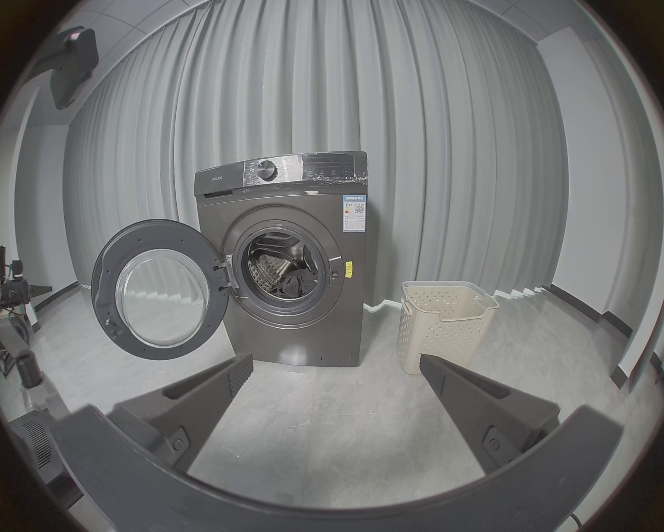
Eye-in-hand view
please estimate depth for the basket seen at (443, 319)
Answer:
56.1 cm
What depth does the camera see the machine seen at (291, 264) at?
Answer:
90.0 cm
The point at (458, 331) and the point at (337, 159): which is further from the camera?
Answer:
The point at (458, 331)
